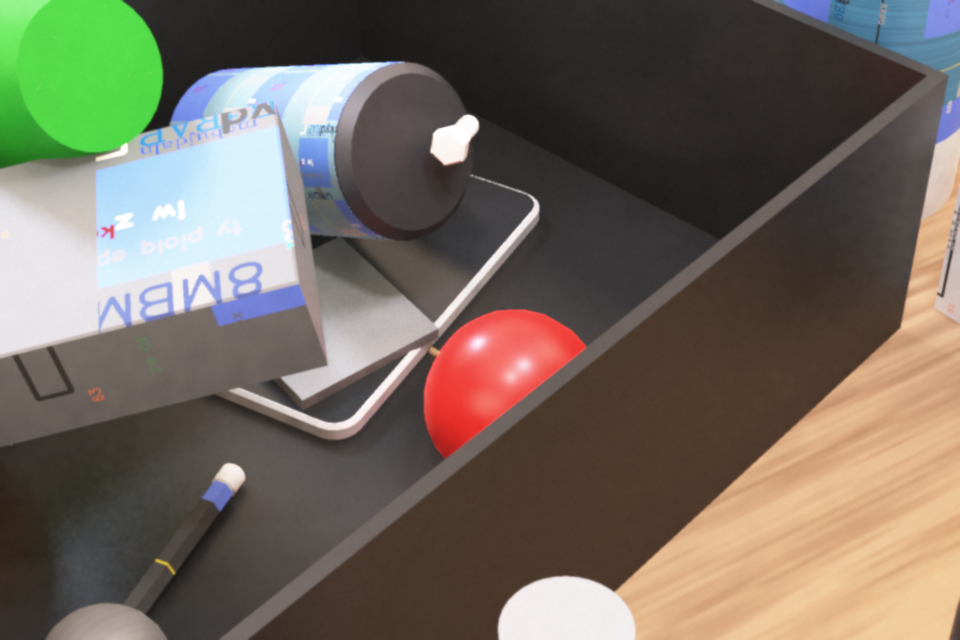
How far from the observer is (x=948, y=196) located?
793 millimetres

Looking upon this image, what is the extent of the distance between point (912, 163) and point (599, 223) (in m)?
0.16

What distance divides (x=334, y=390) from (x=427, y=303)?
0.200ft

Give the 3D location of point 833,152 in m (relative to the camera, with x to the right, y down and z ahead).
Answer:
(0.118, -0.056, 0.619)

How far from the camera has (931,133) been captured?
665 millimetres

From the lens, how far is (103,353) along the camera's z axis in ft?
1.81

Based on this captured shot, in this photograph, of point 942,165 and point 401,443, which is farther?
point 942,165

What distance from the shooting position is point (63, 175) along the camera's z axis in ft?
1.97

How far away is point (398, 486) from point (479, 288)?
11.0cm

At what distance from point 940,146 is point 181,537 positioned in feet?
1.15

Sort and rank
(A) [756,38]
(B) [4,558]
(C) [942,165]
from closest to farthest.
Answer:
(B) [4,558], (A) [756,38], (C) [942,165]

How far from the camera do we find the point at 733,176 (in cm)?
74.5

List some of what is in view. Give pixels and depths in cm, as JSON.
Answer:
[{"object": "bolt", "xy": [454, 140], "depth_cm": 67.1}]

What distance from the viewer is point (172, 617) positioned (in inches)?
24.48

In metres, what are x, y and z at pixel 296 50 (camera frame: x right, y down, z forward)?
(-0.083, -0.122, 0.838)

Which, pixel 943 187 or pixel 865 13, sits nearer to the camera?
pixel 865 13

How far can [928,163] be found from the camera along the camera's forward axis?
676mm

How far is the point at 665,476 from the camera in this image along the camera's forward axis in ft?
2.04
